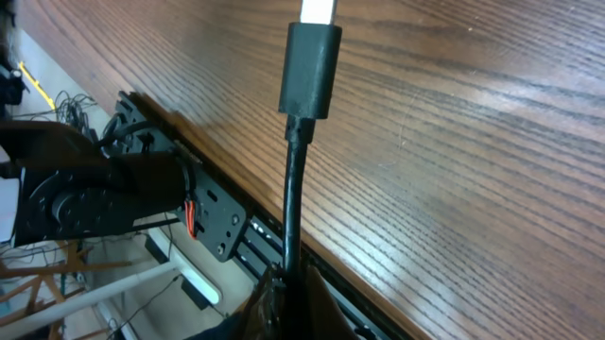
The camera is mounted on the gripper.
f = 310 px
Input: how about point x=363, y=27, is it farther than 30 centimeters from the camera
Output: no
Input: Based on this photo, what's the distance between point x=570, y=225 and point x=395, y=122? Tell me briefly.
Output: They're about 12.1 centimeters apart.
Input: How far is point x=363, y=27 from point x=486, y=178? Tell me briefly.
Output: 13.8 centimeters
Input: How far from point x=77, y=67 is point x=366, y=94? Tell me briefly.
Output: roughly 48.3 centimeters
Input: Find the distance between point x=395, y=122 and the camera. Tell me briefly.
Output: Roughly 22.6 centimeters.
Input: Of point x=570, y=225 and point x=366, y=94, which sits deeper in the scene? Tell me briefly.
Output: Point x=366, y=94.
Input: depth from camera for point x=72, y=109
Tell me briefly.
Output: Close to 257.0 centimeters.
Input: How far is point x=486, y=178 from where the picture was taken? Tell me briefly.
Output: It's about 19.9 centimeters away.
